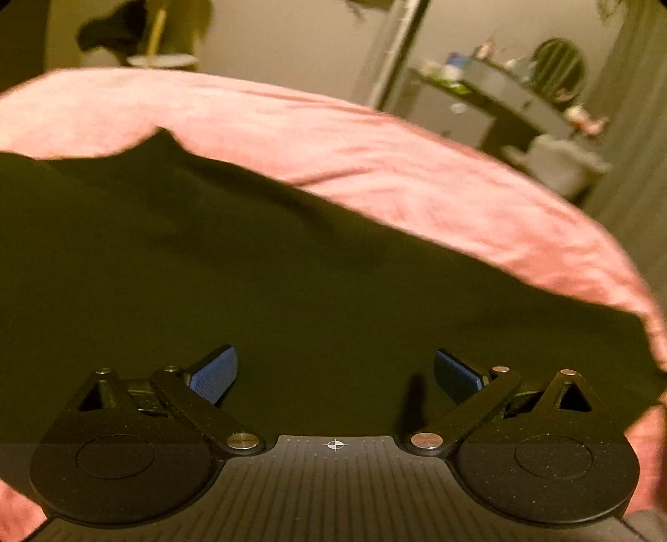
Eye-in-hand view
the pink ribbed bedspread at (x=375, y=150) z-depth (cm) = 37.7
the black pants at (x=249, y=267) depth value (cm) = 21.0
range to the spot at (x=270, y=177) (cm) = 26.5
